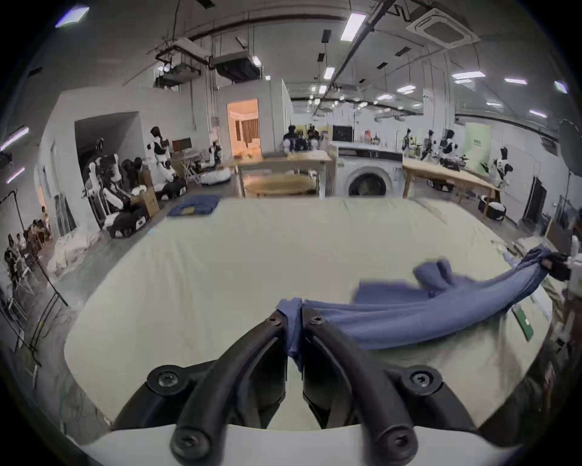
Pixel (420, 180) is how far from the camera? Answer in m.
=> Around 3.70 meters.
what is distance of pixel (272, 140) to the camera
Answer in m.
=> Approximately 5.48 meters.
depth of pixel (194, 352)
Answer in m.
=> 0.26 meters from the camera.
Looking at this photo, what's the depth of pixel (258, 128)? Answer in m.
=> 5.39 meters or so.
Which of the two, pixel (303, 263) or pixel (236, 117), is further from the camera?
=> I'd go with pixel (236, 117).
Need depth of pixel (400, 161) from the camera. Answer in m.
=> Depth: 1.18 meters.
Give an estimate of the distance between pixel (194, 352) and pixel (258, 128). Answer in m.
=> About 6.59 meters.
I'm wondering how far pixel (272, 140) is from pixel (400, 161). Answer in m.
=> Roughly 5.30 meters.
